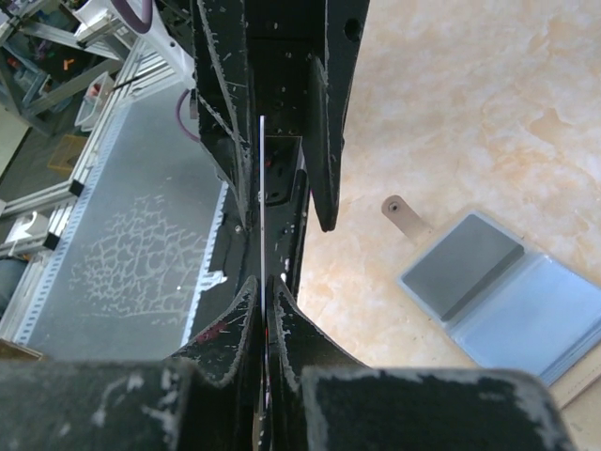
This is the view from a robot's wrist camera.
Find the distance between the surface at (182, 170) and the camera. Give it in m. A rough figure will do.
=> That's 0.64 meters.
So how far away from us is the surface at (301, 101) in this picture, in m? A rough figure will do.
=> I'd estimate 0.21 meters.
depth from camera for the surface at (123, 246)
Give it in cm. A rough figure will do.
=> 61 centimeters or so.
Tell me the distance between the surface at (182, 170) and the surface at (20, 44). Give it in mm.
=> Around 3446 millimeters.
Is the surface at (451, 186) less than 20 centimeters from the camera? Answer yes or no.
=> no
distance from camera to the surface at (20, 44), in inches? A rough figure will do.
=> Somewhere near 121 inches.
